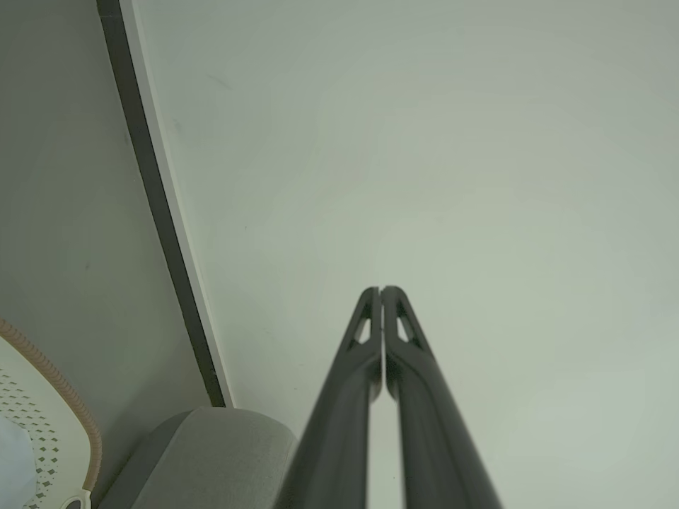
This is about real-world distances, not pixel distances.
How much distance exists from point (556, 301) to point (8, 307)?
3.199ft

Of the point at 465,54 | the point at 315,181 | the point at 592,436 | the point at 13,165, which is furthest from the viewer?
the point at 592,436

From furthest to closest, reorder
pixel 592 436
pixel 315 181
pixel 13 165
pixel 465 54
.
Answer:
pixel 592 436, pixel 315 181, pixel 465 54, pixel 13 165

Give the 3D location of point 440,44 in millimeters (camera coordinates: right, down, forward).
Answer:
(171, -355, 576)

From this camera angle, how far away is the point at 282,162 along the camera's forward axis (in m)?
0.695

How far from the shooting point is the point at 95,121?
0.622 metres

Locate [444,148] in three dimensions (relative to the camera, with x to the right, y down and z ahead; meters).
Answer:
(0.199, -0.201, 0.643)

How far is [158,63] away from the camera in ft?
2.134

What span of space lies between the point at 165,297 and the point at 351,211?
469mm

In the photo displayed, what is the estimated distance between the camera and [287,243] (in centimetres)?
76.6

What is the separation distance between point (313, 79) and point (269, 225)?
296mm

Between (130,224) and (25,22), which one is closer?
(25,22)

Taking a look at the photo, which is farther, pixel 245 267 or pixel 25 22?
pixel 245 267

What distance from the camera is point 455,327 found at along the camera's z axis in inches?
31.52

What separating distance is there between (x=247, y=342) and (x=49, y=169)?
53.6 cm

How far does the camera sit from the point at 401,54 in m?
0.591

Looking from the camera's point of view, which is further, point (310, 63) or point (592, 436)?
point (592, 436)

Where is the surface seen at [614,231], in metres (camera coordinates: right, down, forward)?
(0.572, -0.050, 0.660)

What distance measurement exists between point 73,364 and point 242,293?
338 mm

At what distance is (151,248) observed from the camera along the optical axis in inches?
30.22

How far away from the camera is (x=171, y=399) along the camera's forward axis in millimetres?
832

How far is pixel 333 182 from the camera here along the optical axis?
2.287 ft

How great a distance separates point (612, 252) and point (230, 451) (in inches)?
34.32
